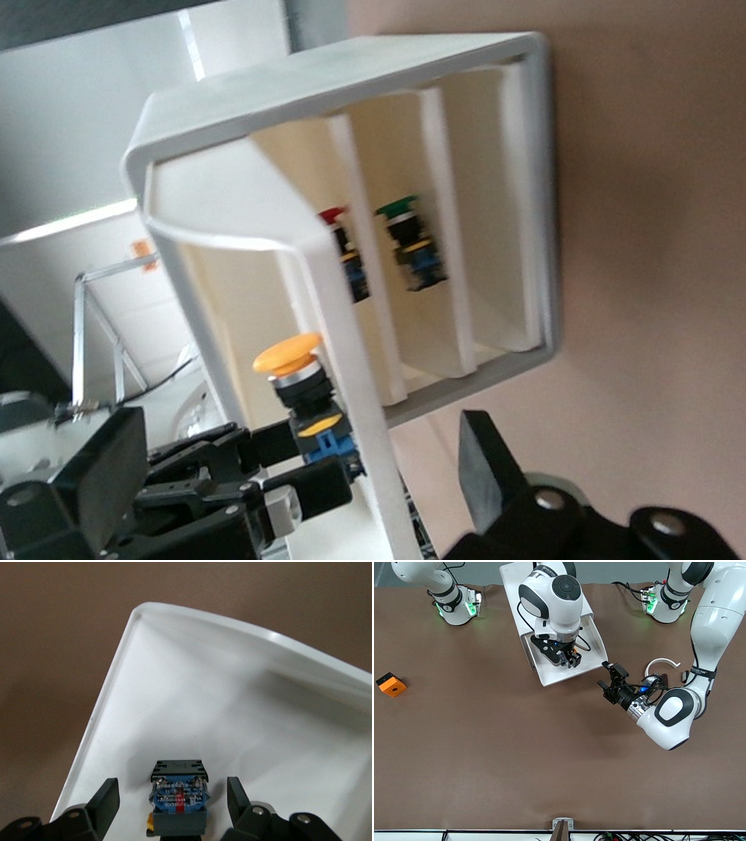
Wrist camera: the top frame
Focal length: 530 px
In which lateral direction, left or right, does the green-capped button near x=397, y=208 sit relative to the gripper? right
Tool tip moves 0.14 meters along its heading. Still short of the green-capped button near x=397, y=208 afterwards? yes
